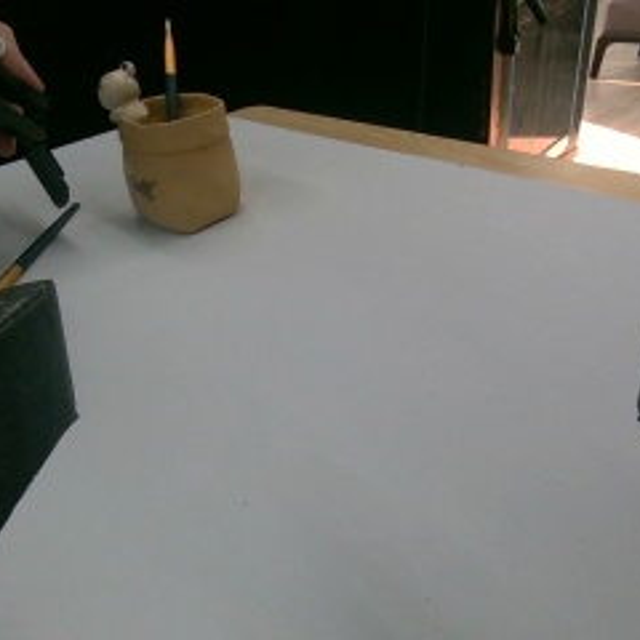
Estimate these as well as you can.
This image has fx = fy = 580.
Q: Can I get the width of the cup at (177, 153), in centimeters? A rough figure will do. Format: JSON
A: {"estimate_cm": 7}
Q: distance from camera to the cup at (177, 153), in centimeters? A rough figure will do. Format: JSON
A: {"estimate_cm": 37}
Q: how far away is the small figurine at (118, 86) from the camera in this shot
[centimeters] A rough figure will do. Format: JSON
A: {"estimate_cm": 37}
